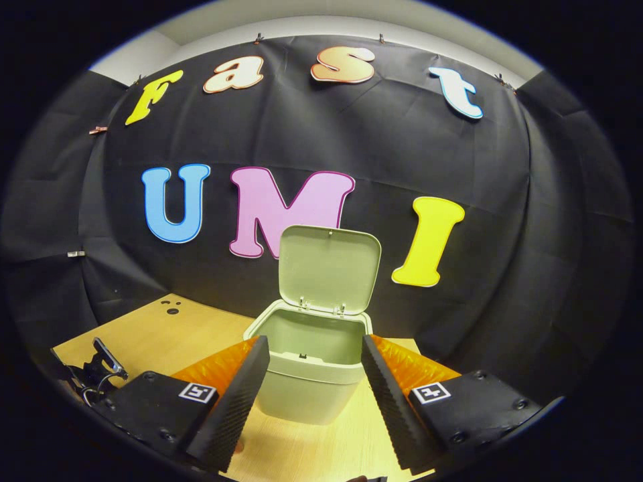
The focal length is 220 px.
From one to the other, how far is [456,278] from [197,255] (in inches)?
32.52

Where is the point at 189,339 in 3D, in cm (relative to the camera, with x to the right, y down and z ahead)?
(-43.4, 36.3, 53.6)

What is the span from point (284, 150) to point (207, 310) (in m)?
0.72

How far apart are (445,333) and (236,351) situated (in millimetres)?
729

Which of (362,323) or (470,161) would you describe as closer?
(362,323)

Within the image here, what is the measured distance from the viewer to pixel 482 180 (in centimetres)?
44.7

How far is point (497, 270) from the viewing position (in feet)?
1.63

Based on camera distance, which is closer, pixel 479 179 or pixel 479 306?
pixel 479 179

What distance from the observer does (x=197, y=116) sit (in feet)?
1.63

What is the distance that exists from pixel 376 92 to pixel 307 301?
2.074 feet

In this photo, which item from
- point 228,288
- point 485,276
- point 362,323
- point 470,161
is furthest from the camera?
point 228,288

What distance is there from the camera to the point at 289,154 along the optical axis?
1.698 ft

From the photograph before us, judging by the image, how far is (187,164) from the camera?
0.55 m

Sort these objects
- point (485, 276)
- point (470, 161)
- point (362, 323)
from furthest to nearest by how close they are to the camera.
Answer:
point (485, 276)
point (470, 161)
point (362, 323)

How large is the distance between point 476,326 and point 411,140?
27.26 inches

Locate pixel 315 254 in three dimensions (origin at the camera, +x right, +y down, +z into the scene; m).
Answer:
(-0.010, 0.027, 0.387)

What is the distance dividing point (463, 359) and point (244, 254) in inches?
33.75

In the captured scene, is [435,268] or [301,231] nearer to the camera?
[301,231]

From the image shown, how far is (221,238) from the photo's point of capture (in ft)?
1.99

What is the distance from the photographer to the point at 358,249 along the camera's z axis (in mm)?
366

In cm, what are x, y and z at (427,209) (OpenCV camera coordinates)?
(26.8, -9.1, 49.1)

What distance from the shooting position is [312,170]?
52.0 cm

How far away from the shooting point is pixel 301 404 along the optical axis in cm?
25.9
